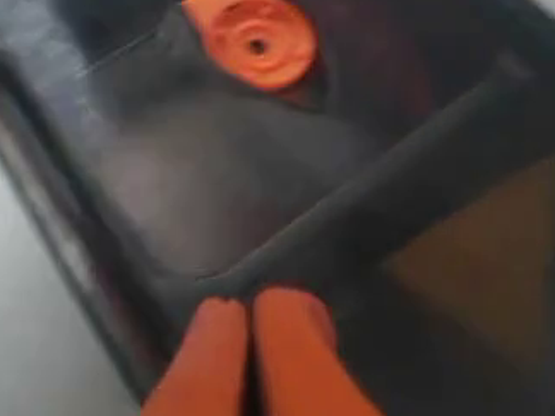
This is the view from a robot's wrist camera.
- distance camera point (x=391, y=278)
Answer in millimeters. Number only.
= 269
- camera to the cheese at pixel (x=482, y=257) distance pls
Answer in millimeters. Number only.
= 271
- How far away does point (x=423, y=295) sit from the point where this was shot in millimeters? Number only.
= 268
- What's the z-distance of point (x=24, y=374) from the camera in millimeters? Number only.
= 263
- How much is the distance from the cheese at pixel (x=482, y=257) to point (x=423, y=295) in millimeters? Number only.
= 22
